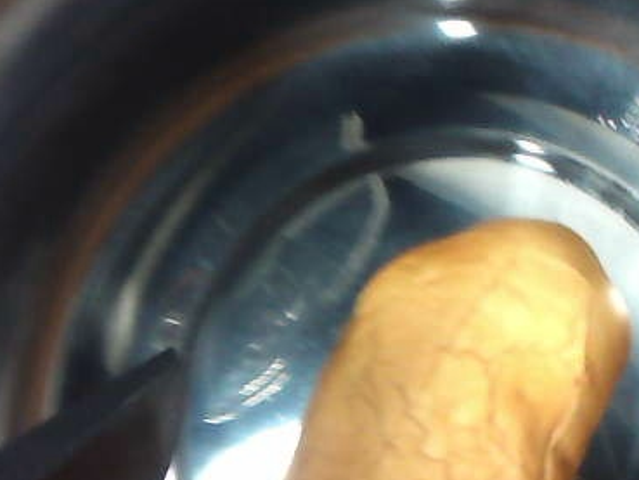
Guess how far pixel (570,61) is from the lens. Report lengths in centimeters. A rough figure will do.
17cm.
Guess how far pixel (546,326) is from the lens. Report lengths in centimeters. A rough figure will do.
13cm.
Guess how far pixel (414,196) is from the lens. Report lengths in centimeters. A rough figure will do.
20cm.
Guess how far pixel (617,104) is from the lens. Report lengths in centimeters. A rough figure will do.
17cm.
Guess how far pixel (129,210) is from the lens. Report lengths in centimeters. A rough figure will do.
19cm.
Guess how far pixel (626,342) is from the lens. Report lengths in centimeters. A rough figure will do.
14cm.
